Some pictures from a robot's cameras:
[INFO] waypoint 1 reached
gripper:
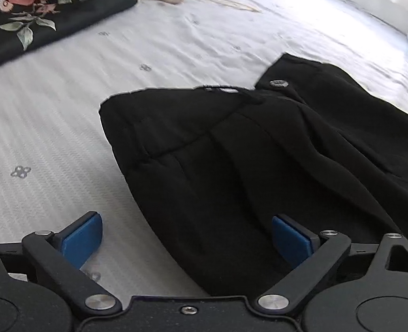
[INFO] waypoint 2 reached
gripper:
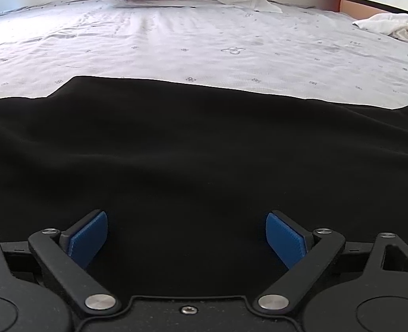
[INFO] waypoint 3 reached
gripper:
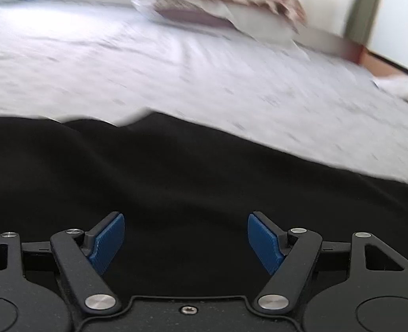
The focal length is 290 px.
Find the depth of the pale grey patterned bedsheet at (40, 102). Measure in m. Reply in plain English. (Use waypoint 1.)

Maybe 0.210 metres.

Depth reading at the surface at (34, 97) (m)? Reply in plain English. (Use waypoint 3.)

The camera is 0.339 metres from the surface at (34, 97).

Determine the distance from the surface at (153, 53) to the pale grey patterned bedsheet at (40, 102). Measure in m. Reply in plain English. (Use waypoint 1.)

It comes to 0.143 metres.

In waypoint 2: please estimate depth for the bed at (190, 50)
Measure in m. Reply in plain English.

0.472 metres or so.

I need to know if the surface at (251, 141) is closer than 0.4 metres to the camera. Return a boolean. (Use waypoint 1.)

true

